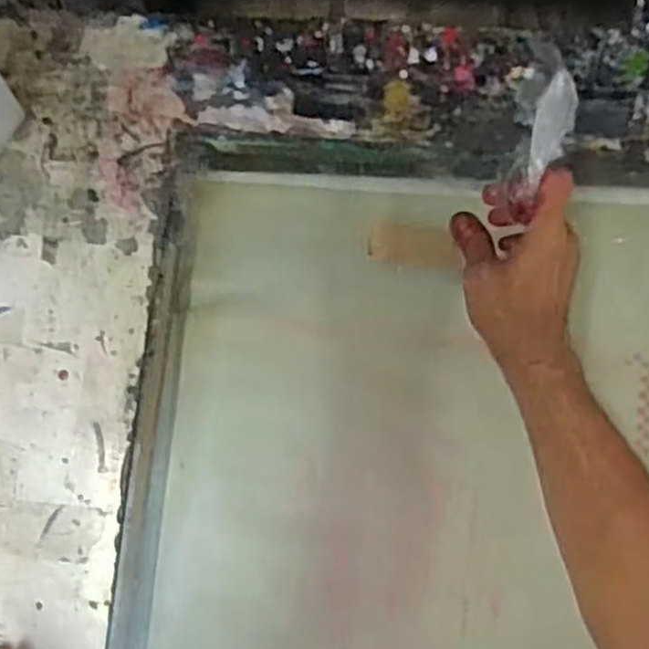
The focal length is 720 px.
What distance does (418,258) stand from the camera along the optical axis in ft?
2.07

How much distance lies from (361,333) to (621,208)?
9.07 inches

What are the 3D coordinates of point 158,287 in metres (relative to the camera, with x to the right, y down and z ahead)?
(-0.140, -0.027, 0.599)

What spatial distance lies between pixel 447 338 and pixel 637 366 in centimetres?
14.2

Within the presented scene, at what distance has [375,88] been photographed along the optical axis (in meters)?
0.65

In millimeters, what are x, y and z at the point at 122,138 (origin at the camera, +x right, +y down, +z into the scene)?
(-174, -151, 631)

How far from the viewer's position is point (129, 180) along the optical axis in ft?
2.04

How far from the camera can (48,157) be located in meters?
0.62

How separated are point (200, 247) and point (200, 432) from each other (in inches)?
6.40

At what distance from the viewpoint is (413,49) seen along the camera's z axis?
0.66 m

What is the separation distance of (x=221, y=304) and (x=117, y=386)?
0.12 m

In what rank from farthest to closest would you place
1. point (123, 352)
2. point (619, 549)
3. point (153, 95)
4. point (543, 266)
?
point (153, 95) → point (123, 352) → point (543, 266) → point (619, 549)

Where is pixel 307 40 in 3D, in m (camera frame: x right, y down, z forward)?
(-0.020, -0.215, 0.627)

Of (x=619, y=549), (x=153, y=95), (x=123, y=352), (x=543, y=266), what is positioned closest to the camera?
(x=619, y=549)

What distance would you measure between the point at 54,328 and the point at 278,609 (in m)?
0.30

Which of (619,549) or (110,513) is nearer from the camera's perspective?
(619,549)

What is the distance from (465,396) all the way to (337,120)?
0.814ft

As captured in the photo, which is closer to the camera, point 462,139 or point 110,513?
point 110,513

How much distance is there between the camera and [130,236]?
0.61m

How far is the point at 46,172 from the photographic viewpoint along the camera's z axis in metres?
0.62

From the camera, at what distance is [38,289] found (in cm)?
59.3

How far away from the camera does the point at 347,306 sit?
63.6cm
